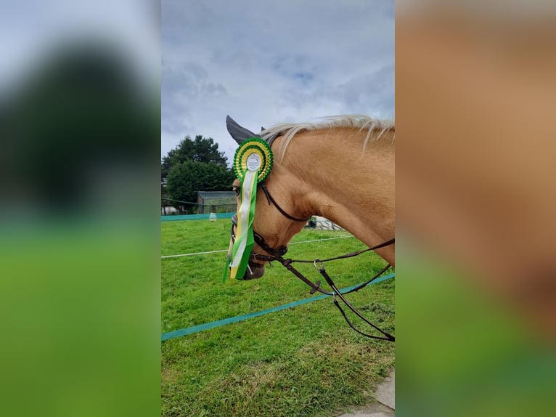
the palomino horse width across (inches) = 24.4
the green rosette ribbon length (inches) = 23.2
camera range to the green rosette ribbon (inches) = 48.0
